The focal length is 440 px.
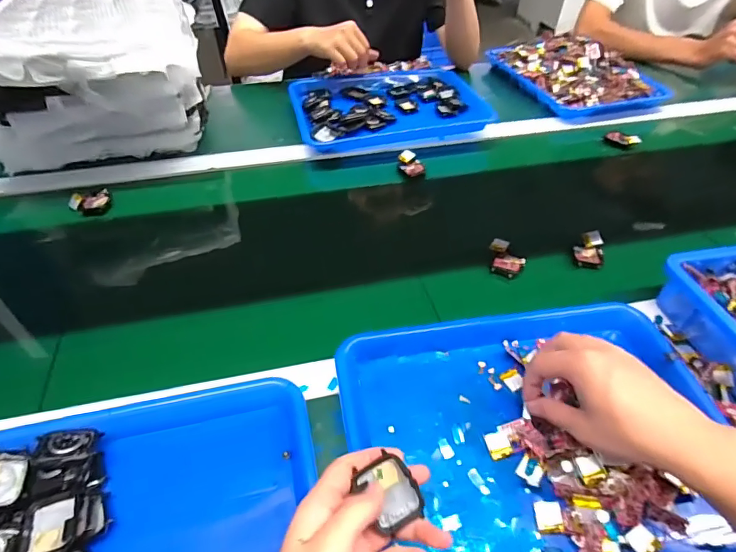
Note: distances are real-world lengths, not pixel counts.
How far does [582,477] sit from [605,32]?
103.3 centimetres

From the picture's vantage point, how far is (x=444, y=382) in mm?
437

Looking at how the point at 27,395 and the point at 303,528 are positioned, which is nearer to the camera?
the point at 303,528

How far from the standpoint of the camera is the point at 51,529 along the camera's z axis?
0.324 meters

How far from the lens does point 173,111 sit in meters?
0.653

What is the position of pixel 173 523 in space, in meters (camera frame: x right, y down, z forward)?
(-0.159, 0.202, 0.354)

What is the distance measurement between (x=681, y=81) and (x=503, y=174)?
38.3cm

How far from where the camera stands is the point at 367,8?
3.186ft

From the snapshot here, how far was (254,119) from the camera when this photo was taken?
981 mm

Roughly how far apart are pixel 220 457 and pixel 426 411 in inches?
7.44

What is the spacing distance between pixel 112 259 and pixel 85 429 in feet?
1.471

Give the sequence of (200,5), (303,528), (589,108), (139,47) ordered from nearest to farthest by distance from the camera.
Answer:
(303,528) → (139,47) → (589,108) → (200,5)

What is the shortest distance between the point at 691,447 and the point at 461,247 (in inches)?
29.56

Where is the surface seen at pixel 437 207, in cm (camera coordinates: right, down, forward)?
(15.8, -15.5, 102.5)

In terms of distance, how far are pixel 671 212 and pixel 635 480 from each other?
1.143m

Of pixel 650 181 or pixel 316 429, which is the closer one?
pixel 316 429

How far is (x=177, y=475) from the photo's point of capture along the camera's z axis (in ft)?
1.219

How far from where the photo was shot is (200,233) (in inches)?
30.76

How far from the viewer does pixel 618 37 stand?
3.347 feet

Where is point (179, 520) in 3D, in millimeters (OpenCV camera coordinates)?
(-155, 200, 356)

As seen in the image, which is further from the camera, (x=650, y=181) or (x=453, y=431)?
(x=650, y=181)

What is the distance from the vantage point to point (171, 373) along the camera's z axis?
2.946 feet

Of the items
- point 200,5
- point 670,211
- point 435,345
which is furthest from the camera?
point 200,5
